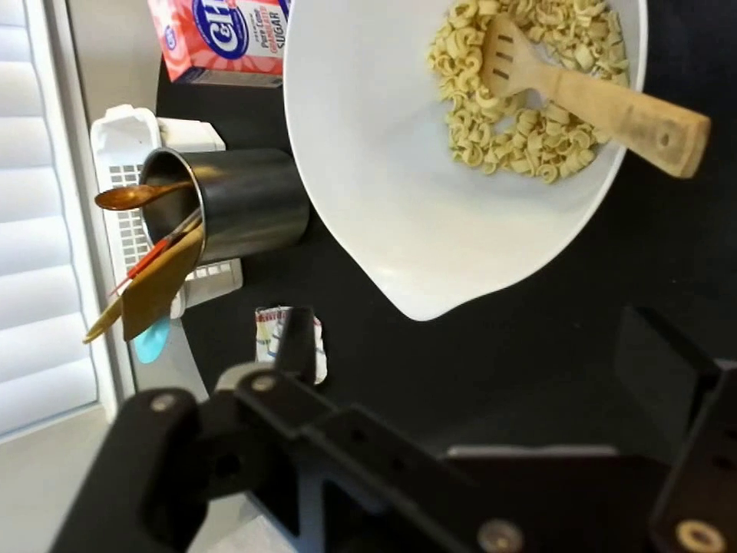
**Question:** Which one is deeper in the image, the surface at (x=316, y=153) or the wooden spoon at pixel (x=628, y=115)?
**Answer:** The surface at (x=316, y=153)

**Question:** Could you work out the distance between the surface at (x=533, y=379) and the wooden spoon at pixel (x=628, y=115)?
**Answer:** 32.6 centimetres

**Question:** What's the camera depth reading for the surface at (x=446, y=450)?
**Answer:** 63.8 centimetres

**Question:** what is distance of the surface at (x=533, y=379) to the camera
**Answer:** 54.1 centimetres

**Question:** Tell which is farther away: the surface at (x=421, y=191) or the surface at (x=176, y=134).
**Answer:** The surface at (x=176, y=134)

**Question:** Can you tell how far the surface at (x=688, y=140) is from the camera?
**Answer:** 23.2 centimetres

